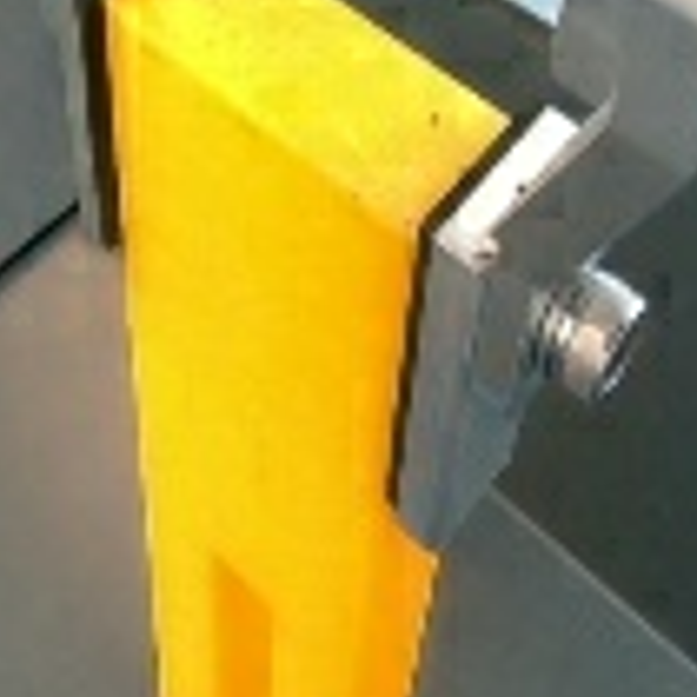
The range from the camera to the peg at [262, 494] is 0.157 metres.
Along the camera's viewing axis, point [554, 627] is 0.449 metres out.
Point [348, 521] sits 0.146 metres from the camera.
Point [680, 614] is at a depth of 0.444 metres.
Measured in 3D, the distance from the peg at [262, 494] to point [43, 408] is 0.372 metres.
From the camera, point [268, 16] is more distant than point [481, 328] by 0.022 metres.
